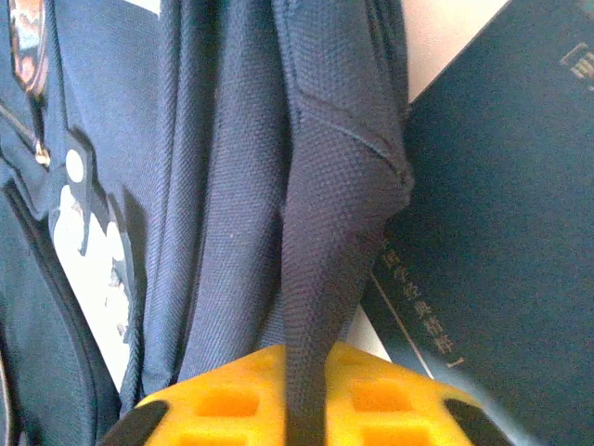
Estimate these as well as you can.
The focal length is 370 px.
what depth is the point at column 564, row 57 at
About 7.5 cm from the camera.
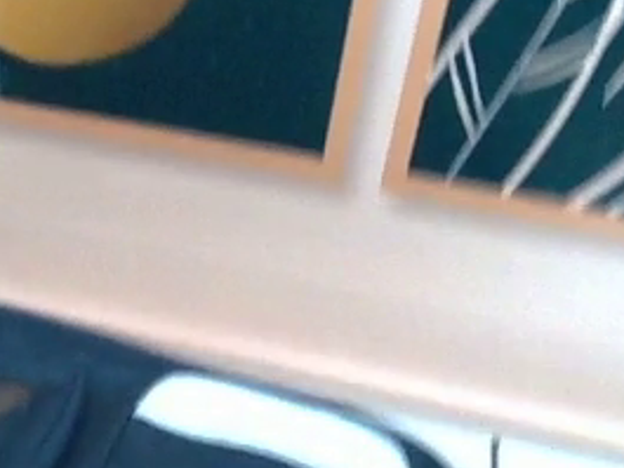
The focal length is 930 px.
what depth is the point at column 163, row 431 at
About 34.5 cm from the camera.
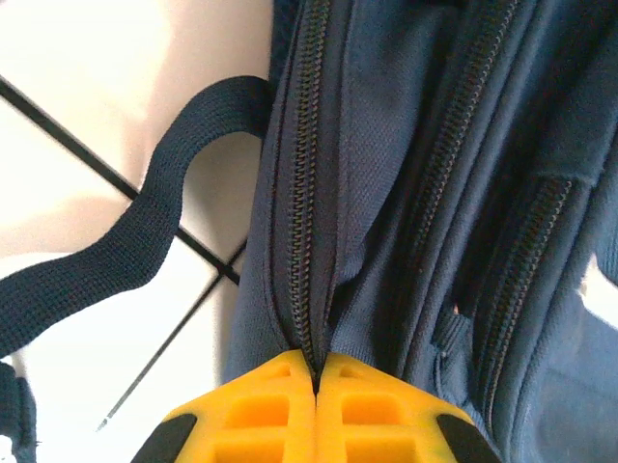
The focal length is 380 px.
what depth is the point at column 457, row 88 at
About 9.9 cm from the camera.
